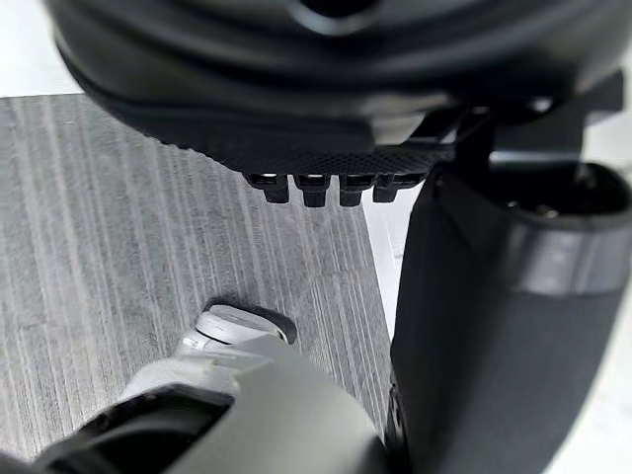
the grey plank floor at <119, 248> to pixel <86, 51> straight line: 61.2cm
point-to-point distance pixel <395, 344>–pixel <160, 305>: 60.0cm
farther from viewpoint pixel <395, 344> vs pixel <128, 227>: pixel <128, 227>
